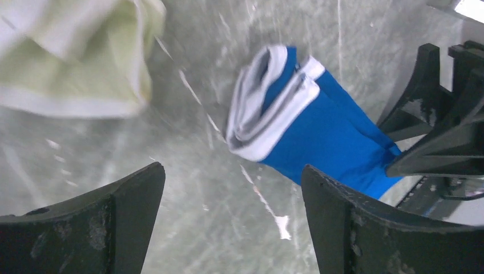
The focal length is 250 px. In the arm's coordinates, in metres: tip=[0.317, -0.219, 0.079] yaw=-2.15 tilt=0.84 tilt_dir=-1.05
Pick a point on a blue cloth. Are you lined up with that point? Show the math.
Blue cloth: pixel (333, 140)
Where the gripper would land if it went straight down: (197, 147)
Error right in the picture ≈ 0.130 m
Error up in the picture ≈ 0.002 m
Picture right, in the arm's axes = (cos(yaw), sin(yaw)) = (cos(-2.15), sin(-2.15)) = (-0.547, -0.837)
Picture up, in the arm's axes = (-sin(yaw), cos(yaw)) = (0.837, -0.547)
Move = error right × picture right + error up × picture up = 0.130 × (-0.547, -0.837) + 0.002 × (0.837, -0.547) = (-0.069, -0.110) m
Target = tip + move = (0.317, -0.219) + (-0.069, -0.110) = (0.248, -0.329) m
Length of the move = √((-0.069)² + (-0.110)²) = 0.130 m
Lined up (within 0.02 m)? 0.130 ≥ 0.02, so no
